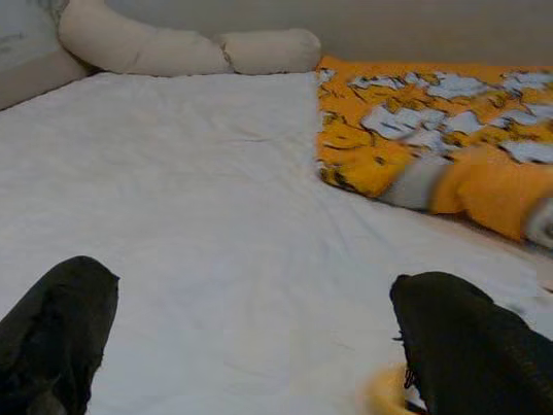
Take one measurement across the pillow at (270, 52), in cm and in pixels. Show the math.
Physical size ≈ 25.6 cm
Edge pixels: (226, 55), (320, 49)
Size in the image = √((320 - 226)² + (55 - 49)²) = 94 px
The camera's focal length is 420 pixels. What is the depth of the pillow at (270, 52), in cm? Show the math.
Depth = focal length × physical size / size in the image = 420 × 25.6 / 94 = 114.4 cm
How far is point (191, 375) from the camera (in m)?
0.308
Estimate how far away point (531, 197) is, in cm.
39.5
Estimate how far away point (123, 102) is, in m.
0.956
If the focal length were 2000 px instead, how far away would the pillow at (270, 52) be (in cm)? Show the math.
Depth = focal length × physical size / size in the image = 2000 × 25.6 / 94 = 544.7 cm
